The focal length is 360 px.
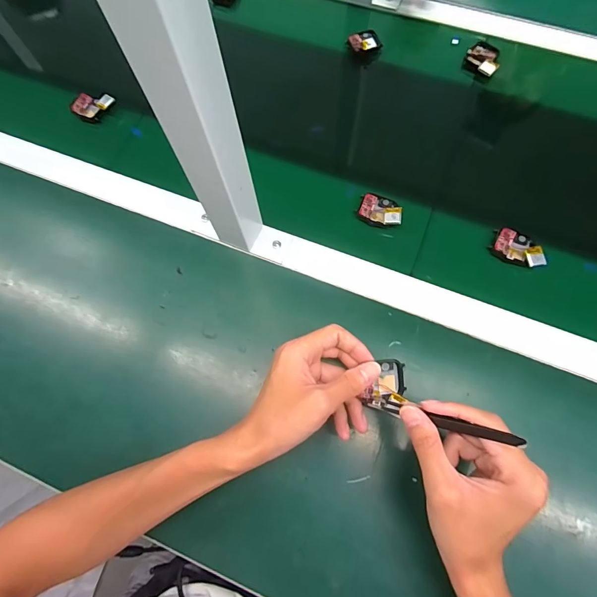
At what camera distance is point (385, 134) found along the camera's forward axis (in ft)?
4.667

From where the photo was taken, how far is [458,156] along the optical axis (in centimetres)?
137.2

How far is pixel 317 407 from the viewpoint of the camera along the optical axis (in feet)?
0.940

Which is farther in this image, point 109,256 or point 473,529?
point 109,256

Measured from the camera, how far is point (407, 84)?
1.283 metres

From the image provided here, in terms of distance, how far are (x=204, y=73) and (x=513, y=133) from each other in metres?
1.337

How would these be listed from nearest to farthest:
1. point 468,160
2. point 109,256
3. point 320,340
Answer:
point 320,340, point 109,256, point 468,160

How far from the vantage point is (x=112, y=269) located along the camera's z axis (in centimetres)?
42.1

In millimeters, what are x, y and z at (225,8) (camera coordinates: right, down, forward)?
(-112, -447, 558)

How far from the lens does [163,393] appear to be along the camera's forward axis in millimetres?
380

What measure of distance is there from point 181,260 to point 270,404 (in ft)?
0.707

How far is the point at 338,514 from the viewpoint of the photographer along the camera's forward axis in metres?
0.342

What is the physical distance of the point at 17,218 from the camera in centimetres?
43.9

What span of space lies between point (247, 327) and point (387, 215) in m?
0.206

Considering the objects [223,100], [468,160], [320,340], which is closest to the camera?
[223,100]

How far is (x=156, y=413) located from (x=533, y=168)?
4.642 feet

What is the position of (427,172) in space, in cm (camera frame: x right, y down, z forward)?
(52.1, -50.9, 145.8)

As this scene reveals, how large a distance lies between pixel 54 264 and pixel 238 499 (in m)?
0.336

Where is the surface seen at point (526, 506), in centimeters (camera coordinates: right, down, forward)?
(15.6, 14.2, 24.7)

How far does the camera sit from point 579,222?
1.179 m

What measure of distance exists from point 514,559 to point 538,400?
5.75 inches

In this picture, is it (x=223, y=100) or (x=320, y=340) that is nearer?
(x=223, y=100)

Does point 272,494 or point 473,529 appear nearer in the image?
point 473,529
